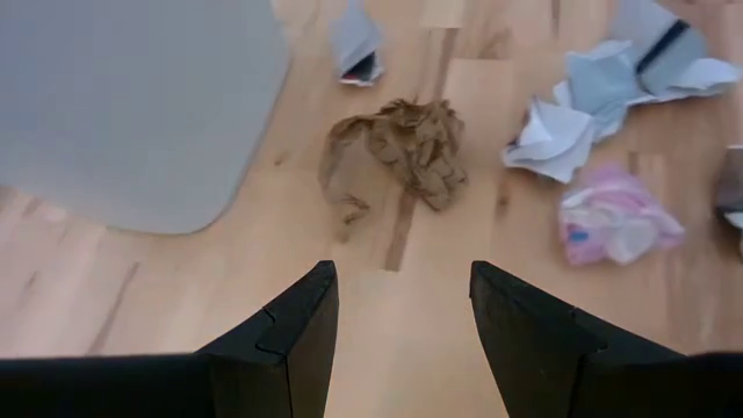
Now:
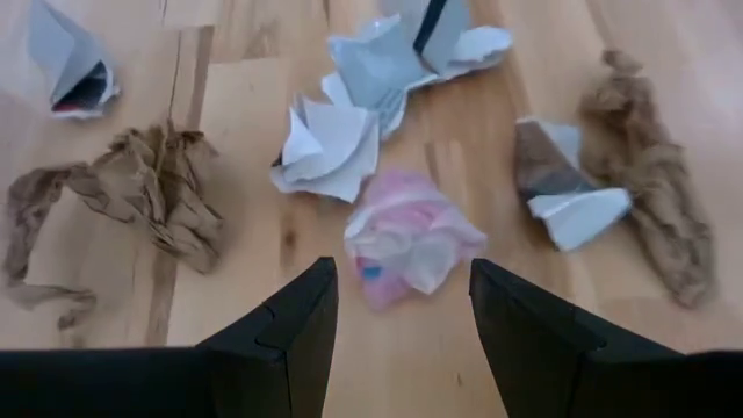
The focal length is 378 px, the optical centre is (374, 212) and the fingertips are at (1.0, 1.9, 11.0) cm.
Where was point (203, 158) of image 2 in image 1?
[459, 129]
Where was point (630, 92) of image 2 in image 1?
out of view
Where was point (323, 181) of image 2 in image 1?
[543, 164]
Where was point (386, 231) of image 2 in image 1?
[601, 208]
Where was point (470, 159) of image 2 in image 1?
[671, 171]
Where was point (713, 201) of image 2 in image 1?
out of view
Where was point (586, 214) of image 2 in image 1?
out of view
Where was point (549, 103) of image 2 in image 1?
out of view
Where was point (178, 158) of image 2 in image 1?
[442, 125]
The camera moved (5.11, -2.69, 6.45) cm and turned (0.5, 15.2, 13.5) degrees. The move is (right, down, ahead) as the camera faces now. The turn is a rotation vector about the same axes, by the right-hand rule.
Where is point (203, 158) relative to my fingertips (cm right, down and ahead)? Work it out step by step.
Match in image 1: (459, 129)
Lens distortion: small
With the camera's turn undone = (459, 129) rotated by (-0.5, -15.2, -13.5) degrees = (337, 128)
Shift in x = 337 - 203 = 134 px
Pixels from centre = 337 - 374 = -37 px
Depth = (focal length · move right - pixels from centre · move ahead) / shift = (378 · 5.11 - (-37) · 6.45) / 134 = (1931.58 - (-238.65)) / 134 = 2170.23 / 134 = 16.2 cm
Right of the camera = (x - centre x) · depth / focal length = (203 - 374) · 16.2 / 378 = -7.3 cm
Down from the camera = (y - centre y) · depth / focal length = (158 - 212) · 16.2 / 378 = -2.3 cm
From the fingertips = (right, down, depth) - fingertips = (-7.3, -2.3, 16.2) - (1.0, 1.9, 11.0) = (-8.3, -4.2, 5.2) cm
Between the fingers? no
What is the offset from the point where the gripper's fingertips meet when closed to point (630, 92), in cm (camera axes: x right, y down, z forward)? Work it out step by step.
Match in image 1: out of view, so can't triangulate
Depth by eye ≈ 16.2 cm
Right of the camera ≈ 11.2 cm
Down from the camera ≈ -5.2 cm
From the fingertips = (right, down, depth) - fingertips = (11.2, -5.2, 16.2) - (1.0, 1.9, 11.0) = (10.2, -7.1, 5.2) cm
Between the fingers? no
